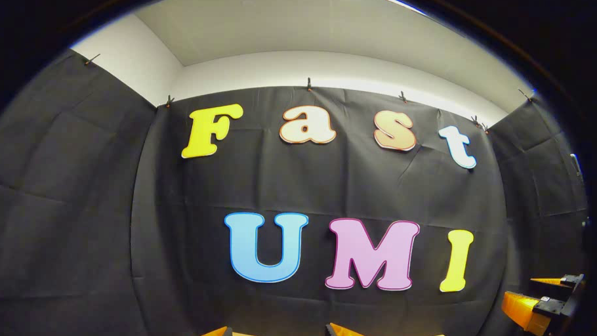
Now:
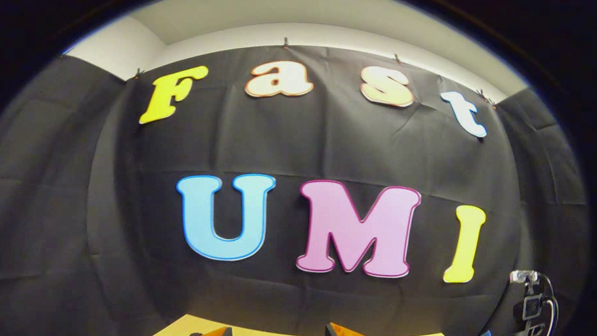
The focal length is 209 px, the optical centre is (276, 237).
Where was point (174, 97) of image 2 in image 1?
[214, 135]
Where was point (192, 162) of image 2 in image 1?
[237, 200]
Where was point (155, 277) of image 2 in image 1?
[196, 297]
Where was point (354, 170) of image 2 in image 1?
[370, 210]
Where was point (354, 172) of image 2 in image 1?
[369, 211]
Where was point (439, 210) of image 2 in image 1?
[435, 236]
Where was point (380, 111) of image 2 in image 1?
[389, 156]
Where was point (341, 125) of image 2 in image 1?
[359, 172]
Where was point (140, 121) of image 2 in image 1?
[182, 155]
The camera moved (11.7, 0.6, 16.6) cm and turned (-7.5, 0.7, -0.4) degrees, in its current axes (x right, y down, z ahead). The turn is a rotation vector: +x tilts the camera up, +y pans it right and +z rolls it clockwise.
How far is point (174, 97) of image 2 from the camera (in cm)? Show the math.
In image 1: (214, 135)
Lens distortion: too large to triangulate
Depth: about 58.7 cm
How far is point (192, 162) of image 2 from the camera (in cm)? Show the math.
In image 1: (237, 200)
Lens distortion: too large to triangulate
Depth: about 63.2 cm
